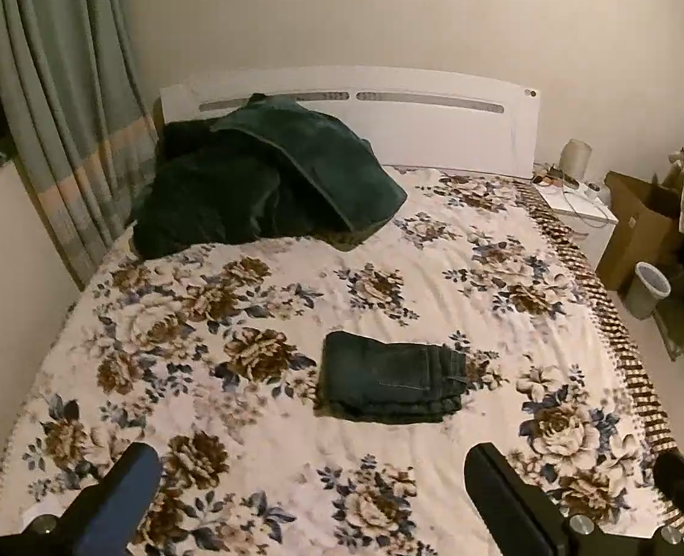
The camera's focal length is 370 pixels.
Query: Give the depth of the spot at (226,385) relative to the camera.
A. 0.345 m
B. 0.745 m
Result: B
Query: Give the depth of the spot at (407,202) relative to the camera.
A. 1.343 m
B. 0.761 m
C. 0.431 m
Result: A
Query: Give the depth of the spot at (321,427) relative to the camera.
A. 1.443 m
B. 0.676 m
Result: B
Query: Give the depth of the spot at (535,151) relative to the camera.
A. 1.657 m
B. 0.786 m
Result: A
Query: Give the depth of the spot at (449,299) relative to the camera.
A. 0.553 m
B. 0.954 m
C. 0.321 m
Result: B
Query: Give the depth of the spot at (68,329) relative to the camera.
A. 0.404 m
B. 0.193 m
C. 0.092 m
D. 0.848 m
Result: D
